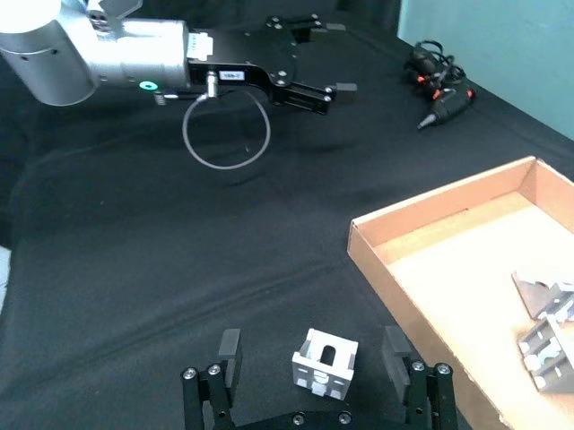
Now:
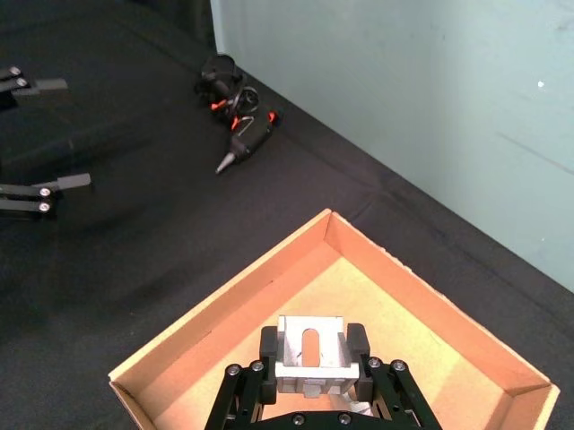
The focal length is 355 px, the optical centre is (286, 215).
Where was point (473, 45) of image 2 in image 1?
out of view
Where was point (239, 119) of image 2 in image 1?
[441, 91]
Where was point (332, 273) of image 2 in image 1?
[524, 216]
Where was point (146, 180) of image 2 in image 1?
[358, 126]
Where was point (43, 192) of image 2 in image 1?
[327, 89]
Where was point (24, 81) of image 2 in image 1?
[319, 23]
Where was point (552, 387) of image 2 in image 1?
out of view
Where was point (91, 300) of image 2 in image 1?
[320, 192]
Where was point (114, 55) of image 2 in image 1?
[330, 43]
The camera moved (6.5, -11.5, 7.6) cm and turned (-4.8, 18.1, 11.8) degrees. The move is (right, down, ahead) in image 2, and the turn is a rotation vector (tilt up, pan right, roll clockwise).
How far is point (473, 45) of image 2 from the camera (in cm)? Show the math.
Same point in image 1: out of view, so can't triangulate
Estimated depth ~ 52.3 cm
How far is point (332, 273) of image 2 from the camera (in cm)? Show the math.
Same point in image 1: (524, 216)
Lens distortion: small
With the camera's turn undone = (524, 216) rotated by (4.8, -18.1, -11.8) degrees = (381, 156)
Shift in y = 156 - 273 = -117 px
Pixels from centre = 156 - 215 = -59 px
Depth = (focal length * move down - pixels from centre * move ahead) / shift = (355 * (-11.5) - (-59) * 7.6) / (-117) = (-4082.5 - (-448.4)) / (-117) = -3634.1 / (-117) = 31.1 cm
